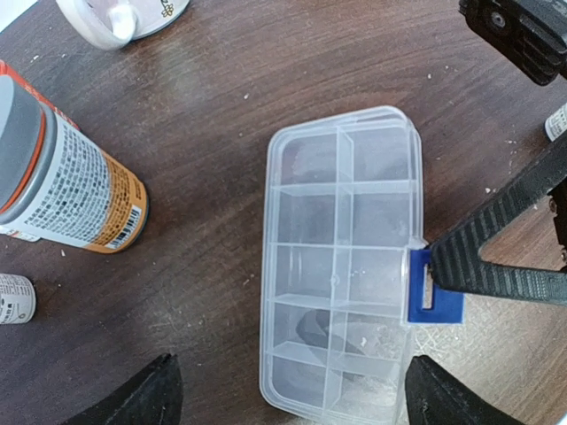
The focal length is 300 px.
Q: Tell me how far into the scene the mug at (101, 28) sits, measured from the camera. Use inches.
A: The range from the camera to the mug at (101, 28) is 5.3 in.
Q: In the end effector's frame, what displacement reaches the blue latch at (447, 305)? Use inches.
A: To touch the blue latch at (447, 305), the robot must shift its gripper 1.9 in right, 1.1 in up and 0.1 in forward.
Q: Operator question: how far should I jog the arm left/right and up/down to center on the mug at (101, 28)? Use inches.
A: Lining the jaws up with the mug at (101, 28) requires a translation of 4.8 in left and 5.6 in up.
